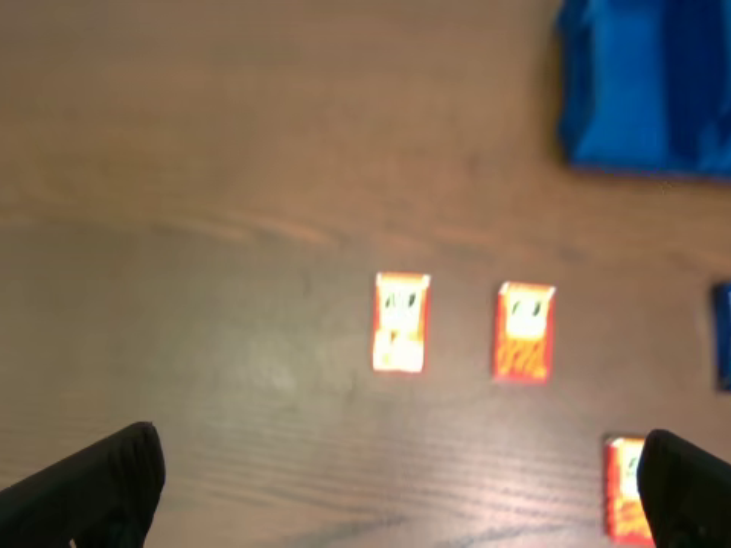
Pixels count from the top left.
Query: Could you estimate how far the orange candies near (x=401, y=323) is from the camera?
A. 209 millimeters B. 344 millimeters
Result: B
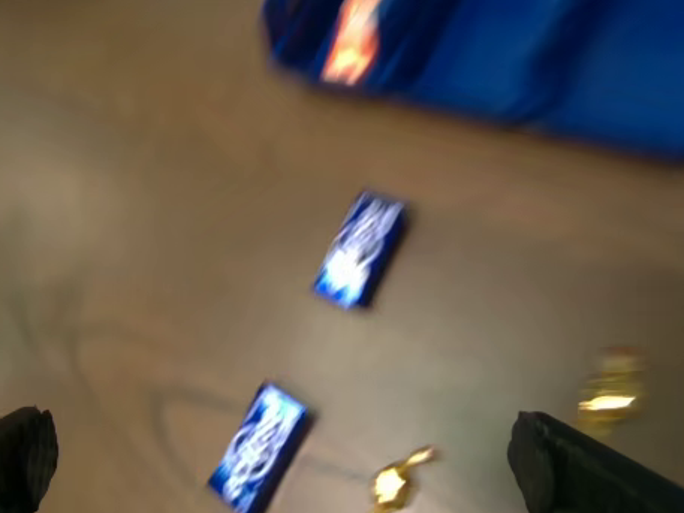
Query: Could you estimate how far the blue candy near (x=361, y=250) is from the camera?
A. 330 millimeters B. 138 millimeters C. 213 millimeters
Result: A
